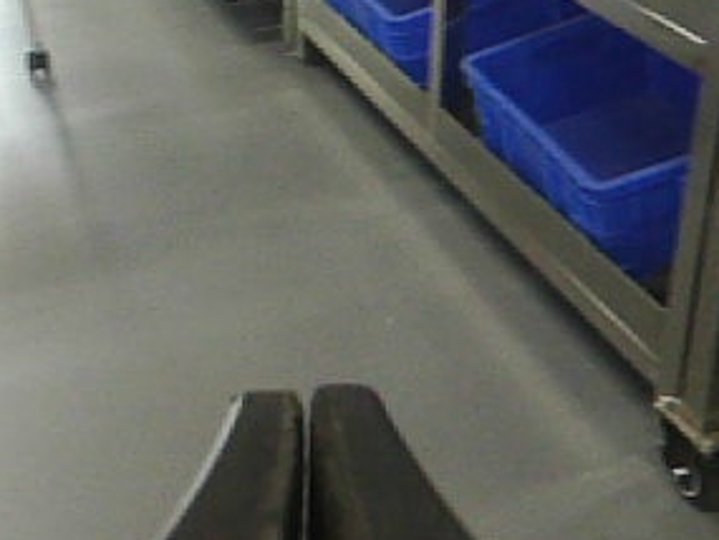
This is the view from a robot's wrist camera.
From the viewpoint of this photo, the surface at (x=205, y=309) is 1.81 m away.
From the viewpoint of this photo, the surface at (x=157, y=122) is 2.35 m away.
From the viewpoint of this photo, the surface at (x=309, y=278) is 1.88 m away.
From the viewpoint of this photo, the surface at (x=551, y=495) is 1.49 m away.
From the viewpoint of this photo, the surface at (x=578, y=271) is 1.65 m away.
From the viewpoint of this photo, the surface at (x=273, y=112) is 2.38 m away.
